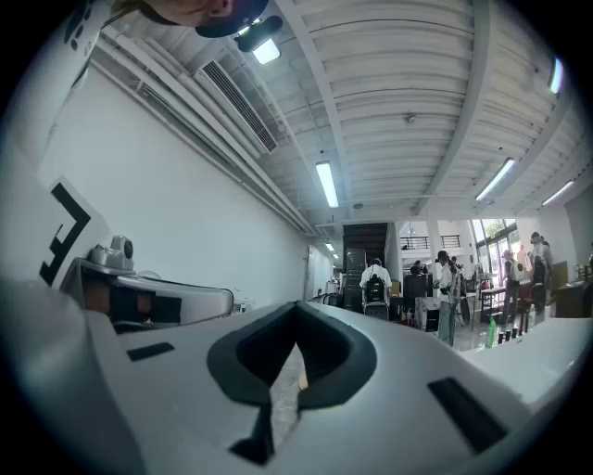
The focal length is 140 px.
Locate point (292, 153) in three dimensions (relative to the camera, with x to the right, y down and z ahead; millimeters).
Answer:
(-47, -1198, 1873)

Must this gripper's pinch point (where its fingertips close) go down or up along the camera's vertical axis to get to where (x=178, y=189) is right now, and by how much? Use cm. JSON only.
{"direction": "up", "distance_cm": 53.5}

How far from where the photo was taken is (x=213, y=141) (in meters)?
1.291

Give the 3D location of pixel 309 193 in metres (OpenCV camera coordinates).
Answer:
(0.278, -0.865, 2.805)

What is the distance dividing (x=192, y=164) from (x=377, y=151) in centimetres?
239.3

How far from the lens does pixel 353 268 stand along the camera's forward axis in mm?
3213

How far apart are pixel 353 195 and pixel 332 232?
1.850 metres

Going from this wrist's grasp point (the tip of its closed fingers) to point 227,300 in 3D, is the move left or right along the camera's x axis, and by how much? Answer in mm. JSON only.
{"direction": "left", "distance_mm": 56}

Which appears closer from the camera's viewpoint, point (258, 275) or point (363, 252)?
point (258, 275)

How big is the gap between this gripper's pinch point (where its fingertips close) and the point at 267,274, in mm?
2653

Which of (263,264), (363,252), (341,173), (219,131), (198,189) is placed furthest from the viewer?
(363,252)

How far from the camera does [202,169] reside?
4.710 feet

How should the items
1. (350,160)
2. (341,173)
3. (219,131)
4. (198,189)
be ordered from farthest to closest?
(341,173)
(350,160)
(198,189)
(219,131)

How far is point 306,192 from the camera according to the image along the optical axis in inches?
109.36

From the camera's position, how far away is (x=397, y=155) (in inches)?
61.78

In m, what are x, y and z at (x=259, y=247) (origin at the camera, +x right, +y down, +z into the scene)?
(-0.642, 0.216, 2.458)

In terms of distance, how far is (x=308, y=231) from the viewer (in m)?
4.071

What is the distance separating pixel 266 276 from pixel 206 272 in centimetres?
127.8

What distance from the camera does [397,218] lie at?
287.0 cm

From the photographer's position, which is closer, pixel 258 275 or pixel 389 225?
pixel 258 275

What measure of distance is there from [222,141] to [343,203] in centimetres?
256.7

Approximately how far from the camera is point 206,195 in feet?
4.950

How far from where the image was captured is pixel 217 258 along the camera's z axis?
5.358ft

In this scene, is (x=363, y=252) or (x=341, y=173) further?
(x=363, y=252)

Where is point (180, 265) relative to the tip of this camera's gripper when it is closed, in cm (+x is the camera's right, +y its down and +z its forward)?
(-118.6, 26.3, 107.7)

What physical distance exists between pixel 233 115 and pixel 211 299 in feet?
6.206

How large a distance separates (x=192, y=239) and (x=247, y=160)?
1178mm
